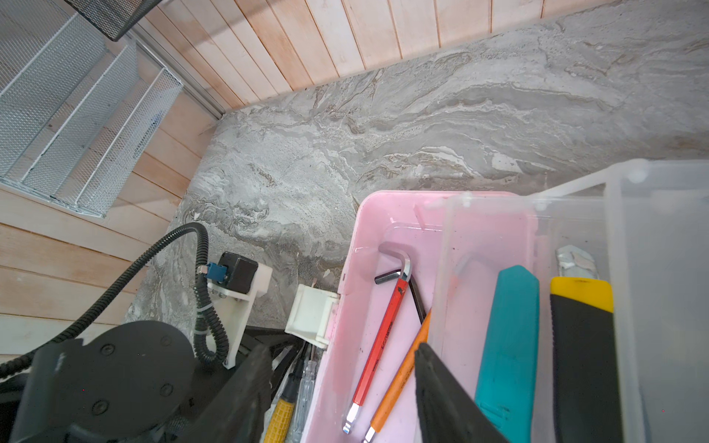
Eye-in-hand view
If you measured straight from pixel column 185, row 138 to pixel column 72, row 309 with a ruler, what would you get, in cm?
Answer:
About 45.2 centimetres apart.
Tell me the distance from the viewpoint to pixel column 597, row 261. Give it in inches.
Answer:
Somewhere near 6.2 inches.
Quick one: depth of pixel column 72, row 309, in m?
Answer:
It's roughly 0.531 metres from the lens.
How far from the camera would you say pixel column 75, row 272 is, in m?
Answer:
Around 0.532 metres.
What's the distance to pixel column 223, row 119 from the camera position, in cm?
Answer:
70.8 centimetres.
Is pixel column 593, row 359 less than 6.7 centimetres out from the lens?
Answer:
no
